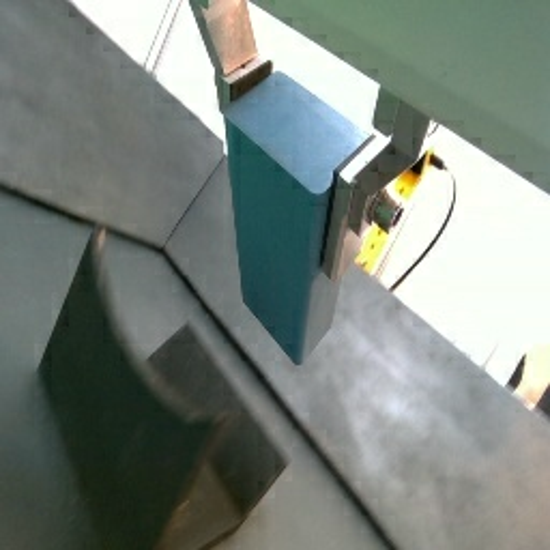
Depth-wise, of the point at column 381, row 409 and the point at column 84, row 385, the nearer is the point at column 84, row 385.
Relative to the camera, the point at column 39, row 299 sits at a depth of 24.9 centimeters.
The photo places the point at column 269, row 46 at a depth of 78.5 centimeters.
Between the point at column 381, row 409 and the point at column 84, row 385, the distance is 29.0 centimeters.
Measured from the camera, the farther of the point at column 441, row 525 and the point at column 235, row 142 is the point at column 441, row 525.
